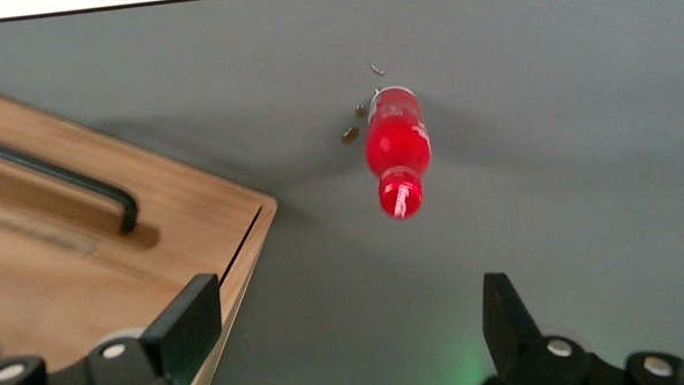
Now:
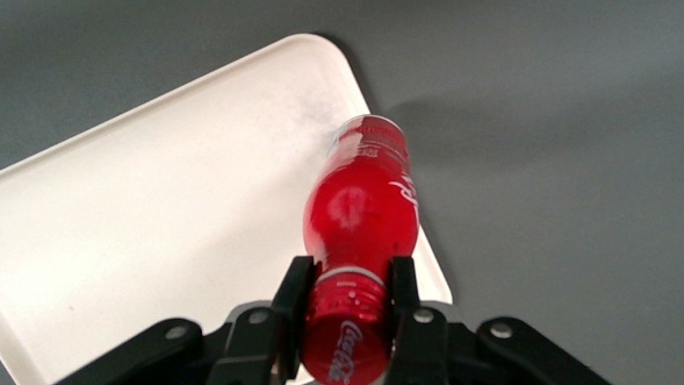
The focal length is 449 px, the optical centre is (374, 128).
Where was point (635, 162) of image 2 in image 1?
out of view
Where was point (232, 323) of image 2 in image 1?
on the gripper
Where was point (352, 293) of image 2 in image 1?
moved
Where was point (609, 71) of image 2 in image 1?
out of view
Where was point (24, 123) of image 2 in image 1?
out of view
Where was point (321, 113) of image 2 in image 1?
out of view
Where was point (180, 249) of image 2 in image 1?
out of view
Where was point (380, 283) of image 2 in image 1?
moved
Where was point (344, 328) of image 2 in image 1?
moved
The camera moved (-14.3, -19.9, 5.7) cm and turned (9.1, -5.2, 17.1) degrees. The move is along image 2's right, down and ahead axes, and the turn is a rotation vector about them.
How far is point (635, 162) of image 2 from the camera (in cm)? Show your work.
Same point in image 1: out of view, so can't triangulate
Estimated depth ≈ 34.6 cm
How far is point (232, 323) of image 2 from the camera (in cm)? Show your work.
Same point in image 1: it moves with the camera, so can't triangulate
Estimated depth ≈ 10.8 cm
